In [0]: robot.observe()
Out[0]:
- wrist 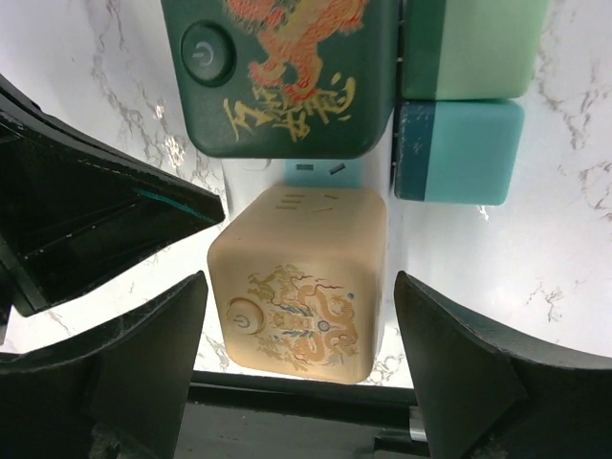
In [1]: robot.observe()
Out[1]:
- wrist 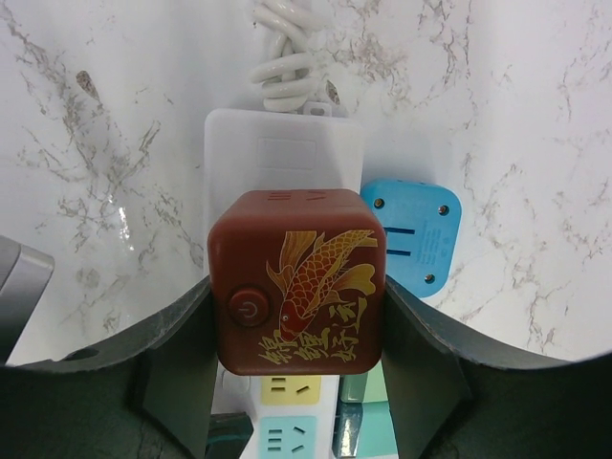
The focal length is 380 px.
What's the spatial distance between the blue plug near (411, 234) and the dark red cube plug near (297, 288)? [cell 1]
0.110 meters
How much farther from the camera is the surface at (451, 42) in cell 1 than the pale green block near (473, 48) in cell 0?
0.078 meters
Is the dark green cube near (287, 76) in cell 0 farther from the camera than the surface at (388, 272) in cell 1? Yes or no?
no
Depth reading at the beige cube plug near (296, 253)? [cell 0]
0.120 meters
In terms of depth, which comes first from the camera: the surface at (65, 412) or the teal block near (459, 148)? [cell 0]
the surface at (65, 412)
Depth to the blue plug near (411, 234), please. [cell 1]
0.206 meters
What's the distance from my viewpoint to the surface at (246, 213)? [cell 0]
0.144 meters
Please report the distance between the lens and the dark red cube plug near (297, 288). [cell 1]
0.116 meters
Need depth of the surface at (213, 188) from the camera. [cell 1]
0.191 meters
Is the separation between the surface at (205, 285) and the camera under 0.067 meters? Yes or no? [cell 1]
no
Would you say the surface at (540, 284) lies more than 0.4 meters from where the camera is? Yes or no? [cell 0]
no
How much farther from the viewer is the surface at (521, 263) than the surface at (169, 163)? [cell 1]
0.042 meters
